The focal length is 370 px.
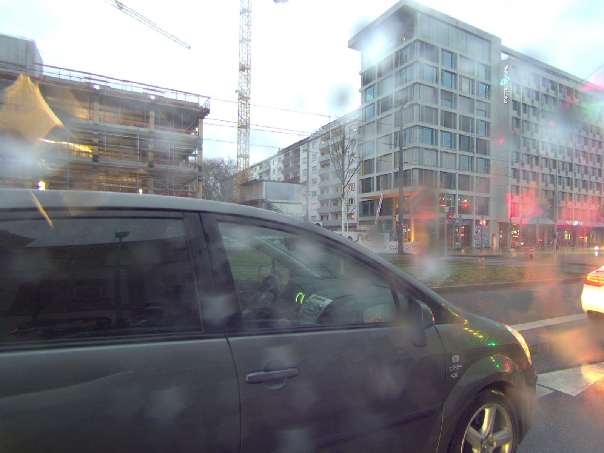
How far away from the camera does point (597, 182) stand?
76.7 meters

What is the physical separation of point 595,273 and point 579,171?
281 feet

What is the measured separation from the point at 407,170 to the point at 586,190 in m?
45.7

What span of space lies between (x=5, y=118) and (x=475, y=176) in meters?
62.0

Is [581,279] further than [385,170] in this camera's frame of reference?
No

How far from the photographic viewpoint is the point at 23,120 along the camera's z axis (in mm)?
37119

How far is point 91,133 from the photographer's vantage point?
3978cm

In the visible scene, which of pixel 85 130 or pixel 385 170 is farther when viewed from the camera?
pixel 385 170

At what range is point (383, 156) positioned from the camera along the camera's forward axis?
200 feet

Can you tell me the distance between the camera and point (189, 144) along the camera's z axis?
4721cm

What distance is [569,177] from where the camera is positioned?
234 feet

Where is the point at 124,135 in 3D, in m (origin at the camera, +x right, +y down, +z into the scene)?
(-20.10, -9.92, 43.04)

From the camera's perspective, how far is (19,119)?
3704 cm

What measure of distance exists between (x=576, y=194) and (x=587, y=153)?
9.74m

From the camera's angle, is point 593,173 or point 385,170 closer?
point 385,170

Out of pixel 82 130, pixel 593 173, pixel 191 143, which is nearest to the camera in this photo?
pixel 82 130

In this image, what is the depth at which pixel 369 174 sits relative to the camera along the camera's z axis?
64.2 meters

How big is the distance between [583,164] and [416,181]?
44765 millimetres

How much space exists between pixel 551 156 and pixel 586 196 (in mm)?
14543

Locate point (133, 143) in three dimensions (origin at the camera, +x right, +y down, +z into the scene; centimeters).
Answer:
(-2077, -986, 4669)

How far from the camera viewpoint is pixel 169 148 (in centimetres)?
4157

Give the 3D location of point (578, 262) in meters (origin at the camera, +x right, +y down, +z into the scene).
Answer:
(4.31, 0.54, 5.63)

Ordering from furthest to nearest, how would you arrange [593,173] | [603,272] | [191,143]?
[593,173], [191,143], [603,272]
